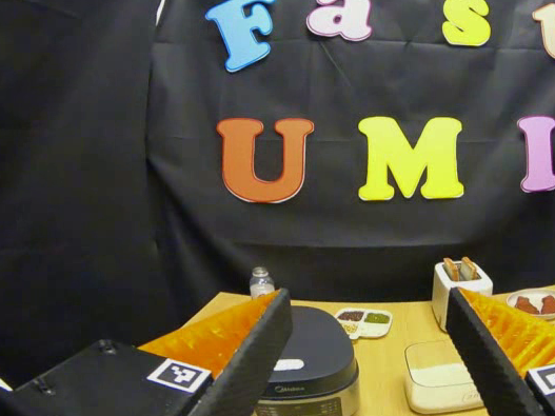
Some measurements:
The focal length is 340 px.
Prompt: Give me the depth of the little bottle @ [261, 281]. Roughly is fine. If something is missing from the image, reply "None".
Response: The little bottle @ [261, 281] sits about 0.83 meters away.

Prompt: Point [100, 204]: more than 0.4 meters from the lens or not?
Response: Yes

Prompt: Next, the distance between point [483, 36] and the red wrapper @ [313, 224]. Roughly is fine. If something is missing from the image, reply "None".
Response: None

